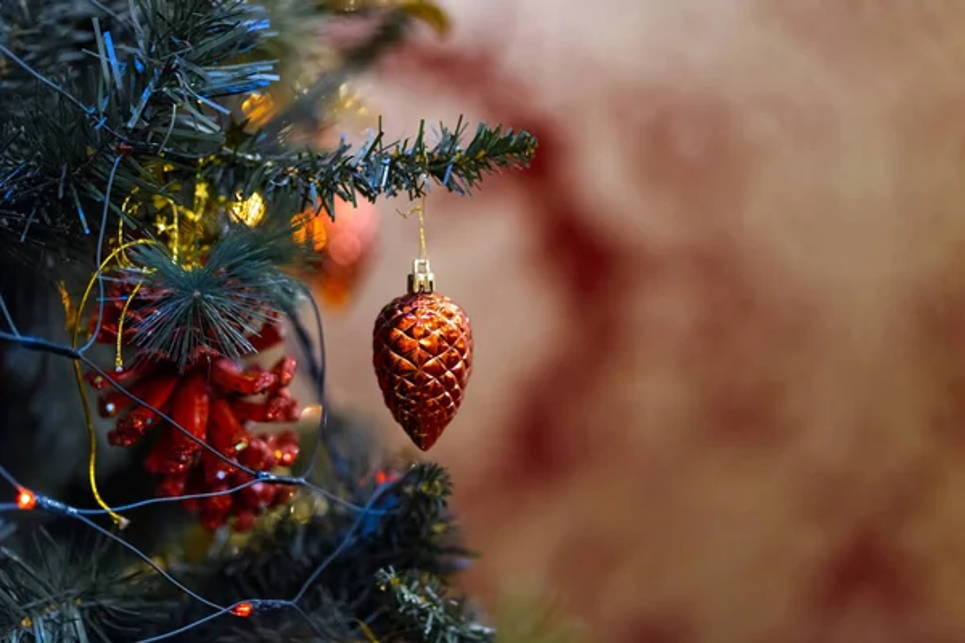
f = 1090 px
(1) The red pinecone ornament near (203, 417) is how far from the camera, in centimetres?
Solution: 42.4cm.
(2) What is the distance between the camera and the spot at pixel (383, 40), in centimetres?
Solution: 56.9cm.
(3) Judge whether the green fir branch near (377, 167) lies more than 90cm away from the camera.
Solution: No.
